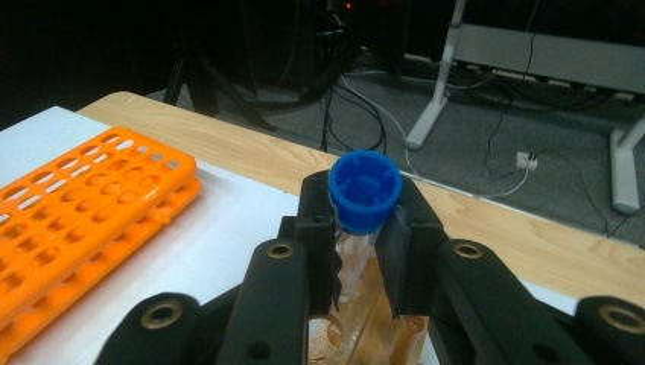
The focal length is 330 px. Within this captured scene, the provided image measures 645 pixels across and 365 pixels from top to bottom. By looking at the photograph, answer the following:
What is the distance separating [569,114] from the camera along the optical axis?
155.5 centimetres

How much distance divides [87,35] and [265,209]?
1204mm

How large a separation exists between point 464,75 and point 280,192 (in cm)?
181.5

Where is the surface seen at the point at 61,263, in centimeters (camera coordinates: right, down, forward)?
(-18.2, 5.7, 22.9)

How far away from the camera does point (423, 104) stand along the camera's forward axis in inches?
65.67

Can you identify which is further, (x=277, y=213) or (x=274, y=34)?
(x=274, y=34)

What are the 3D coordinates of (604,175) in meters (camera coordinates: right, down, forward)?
(1.088, -0.024, 1.262)

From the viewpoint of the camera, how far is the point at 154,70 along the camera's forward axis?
1410 millimetres

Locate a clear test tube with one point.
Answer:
(355, 257)

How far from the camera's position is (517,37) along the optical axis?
1275mm

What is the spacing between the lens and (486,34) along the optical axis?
132.9 cm

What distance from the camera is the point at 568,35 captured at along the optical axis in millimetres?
1493

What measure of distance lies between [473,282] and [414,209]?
26 mm

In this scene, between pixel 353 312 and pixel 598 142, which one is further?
pixel 598 142

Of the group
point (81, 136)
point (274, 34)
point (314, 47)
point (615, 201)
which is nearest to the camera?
point (81, 136)

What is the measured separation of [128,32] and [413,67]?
57.23 inches

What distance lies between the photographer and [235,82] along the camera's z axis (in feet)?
4.920

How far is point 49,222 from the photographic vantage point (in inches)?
10.07
